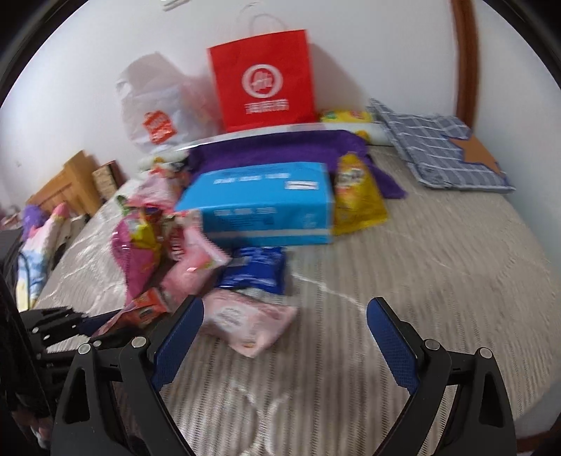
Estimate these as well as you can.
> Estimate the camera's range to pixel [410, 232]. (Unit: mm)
~215 millimeters
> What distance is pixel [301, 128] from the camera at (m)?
~0.411 meters
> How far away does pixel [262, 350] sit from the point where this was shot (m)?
~0.144 meters
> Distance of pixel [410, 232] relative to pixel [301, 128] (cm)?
~31.6 centimeters
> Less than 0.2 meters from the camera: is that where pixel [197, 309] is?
Yes
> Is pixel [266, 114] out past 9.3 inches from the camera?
Yes
